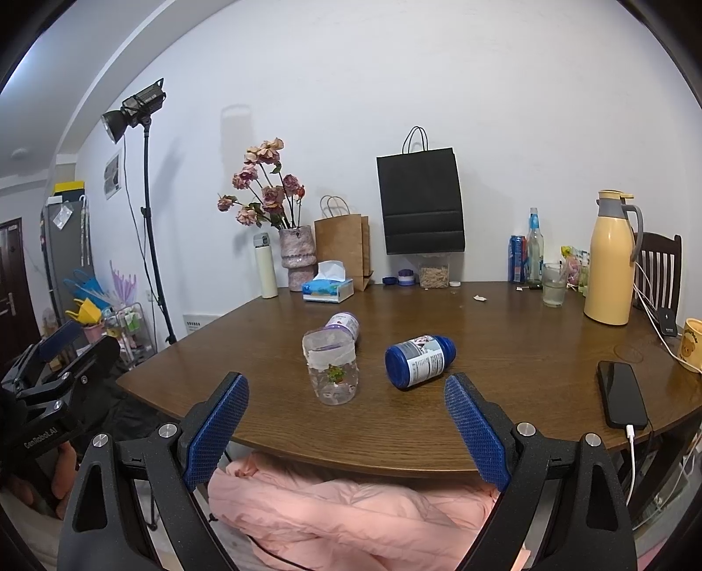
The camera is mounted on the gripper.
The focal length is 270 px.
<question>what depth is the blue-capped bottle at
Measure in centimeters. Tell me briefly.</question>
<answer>Around 34.2 cm.</answer>
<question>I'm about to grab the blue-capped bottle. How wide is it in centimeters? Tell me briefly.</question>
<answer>About 6.1 cm, judging by the image.</answer>
